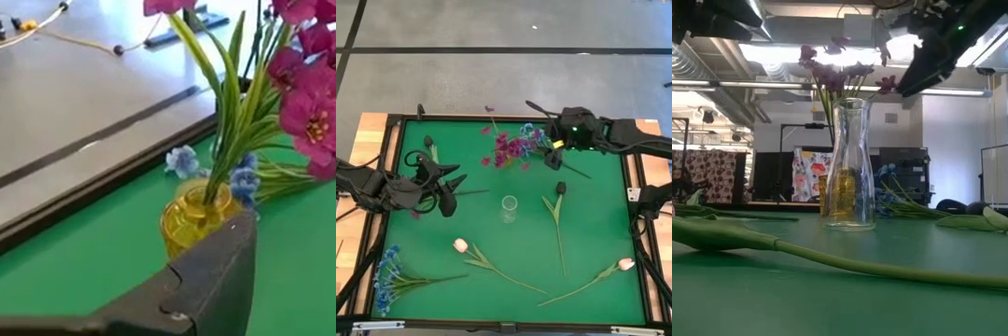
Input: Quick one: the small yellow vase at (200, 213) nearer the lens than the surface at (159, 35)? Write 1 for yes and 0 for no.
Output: 1
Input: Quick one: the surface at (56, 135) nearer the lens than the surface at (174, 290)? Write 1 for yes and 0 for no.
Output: 0
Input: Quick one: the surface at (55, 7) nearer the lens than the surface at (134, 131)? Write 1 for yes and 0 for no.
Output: 0
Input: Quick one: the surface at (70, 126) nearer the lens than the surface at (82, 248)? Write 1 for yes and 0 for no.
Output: 0
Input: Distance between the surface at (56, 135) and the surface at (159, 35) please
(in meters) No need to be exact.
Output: 1.3
